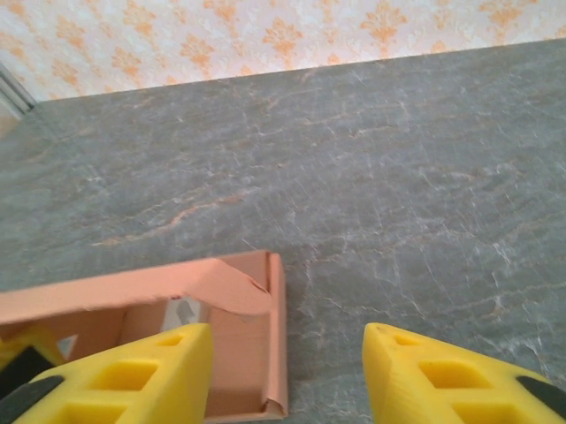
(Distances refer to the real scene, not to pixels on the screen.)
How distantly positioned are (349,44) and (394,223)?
0.31m

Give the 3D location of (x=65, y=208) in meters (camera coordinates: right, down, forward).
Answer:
(-0.275, 0.000, 0.427)

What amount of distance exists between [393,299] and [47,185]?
473 mm

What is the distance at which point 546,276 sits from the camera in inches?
9.36

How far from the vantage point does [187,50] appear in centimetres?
54.6

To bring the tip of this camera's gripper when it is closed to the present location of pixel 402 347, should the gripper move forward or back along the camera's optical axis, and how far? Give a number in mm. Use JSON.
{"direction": "back", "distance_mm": 18}

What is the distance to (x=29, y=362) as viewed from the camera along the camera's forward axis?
0.18m

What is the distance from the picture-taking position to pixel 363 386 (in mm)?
223

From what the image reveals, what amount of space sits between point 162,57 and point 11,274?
38.6 centimetres

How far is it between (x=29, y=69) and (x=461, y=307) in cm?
80.7

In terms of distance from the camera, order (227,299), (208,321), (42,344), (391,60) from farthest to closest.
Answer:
1. (391,60)
2. (208,321)
3. (42,344)
4. (227,299)

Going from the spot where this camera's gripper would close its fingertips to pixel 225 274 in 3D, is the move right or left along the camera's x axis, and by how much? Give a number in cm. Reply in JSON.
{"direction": "left", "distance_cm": 2.7}

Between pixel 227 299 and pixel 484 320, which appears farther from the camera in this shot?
pixel 484 320

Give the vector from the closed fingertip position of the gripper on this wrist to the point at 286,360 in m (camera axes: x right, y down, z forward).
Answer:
(-0.001, 0.070, 0.146)

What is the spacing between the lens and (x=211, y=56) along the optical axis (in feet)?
1.79

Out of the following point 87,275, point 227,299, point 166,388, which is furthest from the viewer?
point 87,275

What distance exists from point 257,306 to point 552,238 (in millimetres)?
238

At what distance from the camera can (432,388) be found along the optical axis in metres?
0.06

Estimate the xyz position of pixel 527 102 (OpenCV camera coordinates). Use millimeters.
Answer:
(246, -109, 349)

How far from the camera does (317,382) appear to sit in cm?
23.1

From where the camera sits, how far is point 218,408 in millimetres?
235

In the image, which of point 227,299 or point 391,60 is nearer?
point 227,299

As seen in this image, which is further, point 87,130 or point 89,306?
point 87,130

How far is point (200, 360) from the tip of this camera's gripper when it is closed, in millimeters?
24

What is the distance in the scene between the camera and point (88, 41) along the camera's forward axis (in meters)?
0.57

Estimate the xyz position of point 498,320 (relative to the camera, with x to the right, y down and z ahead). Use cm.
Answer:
(14.1, 7.4, 22.8)

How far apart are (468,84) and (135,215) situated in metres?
0.41
